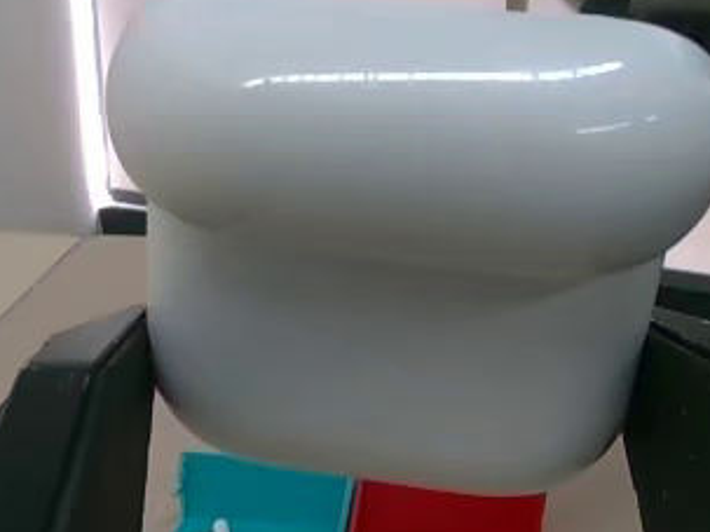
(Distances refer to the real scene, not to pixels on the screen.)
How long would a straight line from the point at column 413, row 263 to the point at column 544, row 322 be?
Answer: 1.5 cm
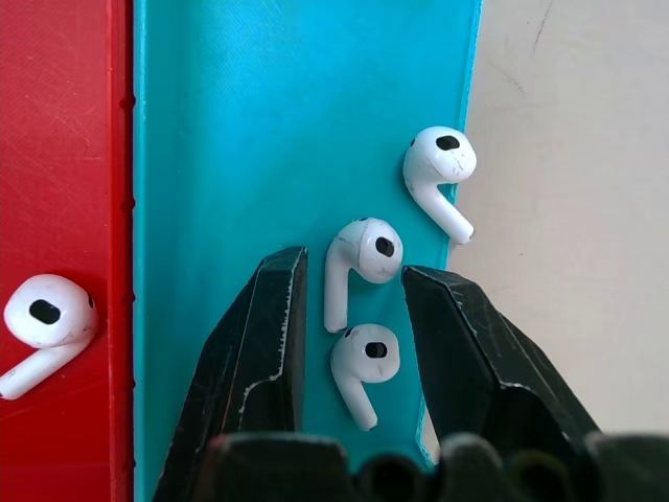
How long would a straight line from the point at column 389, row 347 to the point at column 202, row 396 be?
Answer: 5.8 cm
